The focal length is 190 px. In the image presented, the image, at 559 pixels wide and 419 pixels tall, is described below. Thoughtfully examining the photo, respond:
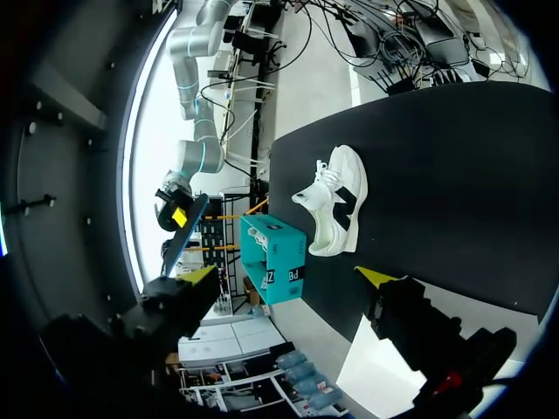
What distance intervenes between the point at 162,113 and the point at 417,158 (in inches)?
146.61

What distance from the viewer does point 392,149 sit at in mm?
346

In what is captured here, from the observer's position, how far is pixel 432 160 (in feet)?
0.855

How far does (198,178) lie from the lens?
10.022 ft

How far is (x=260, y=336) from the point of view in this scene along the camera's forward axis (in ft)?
8.600

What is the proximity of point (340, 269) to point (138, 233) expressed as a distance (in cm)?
361.2

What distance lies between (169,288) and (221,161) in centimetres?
58.5

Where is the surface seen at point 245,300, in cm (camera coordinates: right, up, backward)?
(-80.5, -203.0, -348.4)

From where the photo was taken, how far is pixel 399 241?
0.340m

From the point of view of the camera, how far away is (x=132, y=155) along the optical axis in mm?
2399

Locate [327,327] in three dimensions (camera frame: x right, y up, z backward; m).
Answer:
(0.487, -1.353, -1.664)

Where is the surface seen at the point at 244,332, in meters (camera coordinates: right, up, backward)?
(-0.718, -2.298, -2.701)

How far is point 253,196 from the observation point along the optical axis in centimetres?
348.7

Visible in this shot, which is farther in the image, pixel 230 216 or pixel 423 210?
pixel 230 216

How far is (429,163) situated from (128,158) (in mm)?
3543

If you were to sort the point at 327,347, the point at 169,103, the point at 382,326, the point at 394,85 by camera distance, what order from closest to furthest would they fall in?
the point at 382,326 < the point at 394,85 < the point at 327,347 < the point at 169,103

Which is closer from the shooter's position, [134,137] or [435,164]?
[435,164]

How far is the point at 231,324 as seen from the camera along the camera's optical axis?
9.403ft

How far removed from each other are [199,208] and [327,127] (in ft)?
1.483

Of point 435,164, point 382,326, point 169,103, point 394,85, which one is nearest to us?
point 382,326

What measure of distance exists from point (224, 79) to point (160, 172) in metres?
2.101

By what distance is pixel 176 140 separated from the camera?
9.089 ft

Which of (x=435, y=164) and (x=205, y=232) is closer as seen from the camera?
(x=435, y=164)
